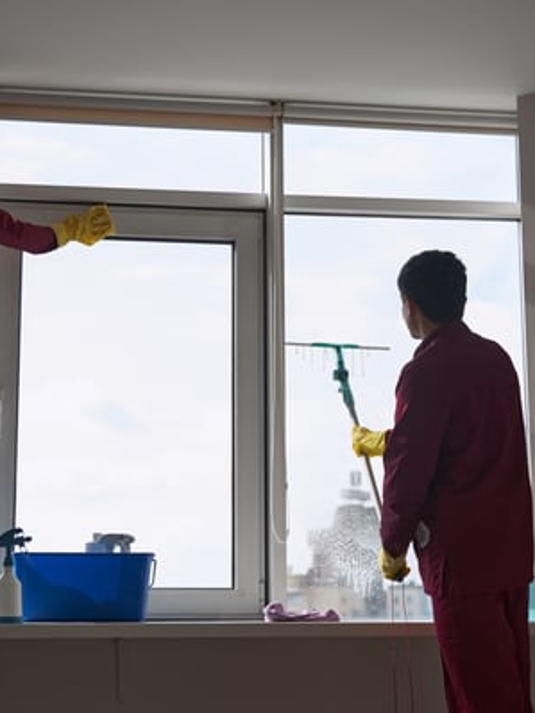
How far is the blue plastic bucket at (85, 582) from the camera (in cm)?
327.9
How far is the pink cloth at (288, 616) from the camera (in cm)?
336.1
